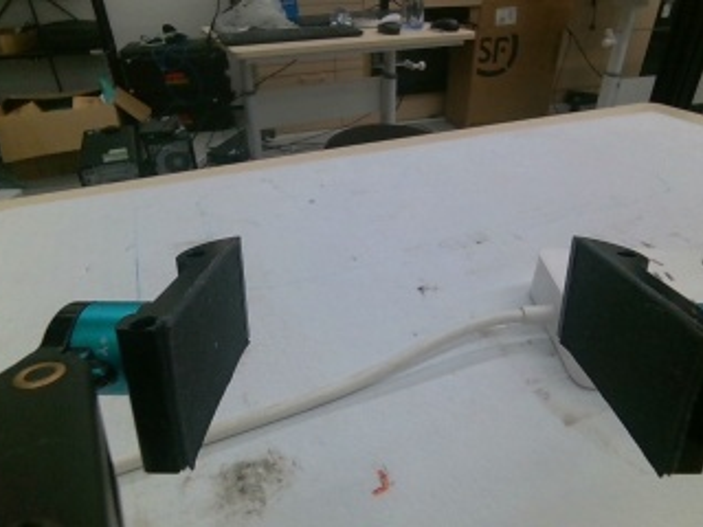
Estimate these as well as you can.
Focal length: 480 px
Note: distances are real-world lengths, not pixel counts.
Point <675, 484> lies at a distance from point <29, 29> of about 317.5 centimeters.
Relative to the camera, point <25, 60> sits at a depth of 252.9 centimeters.
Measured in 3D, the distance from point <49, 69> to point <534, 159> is 290.3 centimeters.
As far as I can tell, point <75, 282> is 32.4 centimeters from the camera.
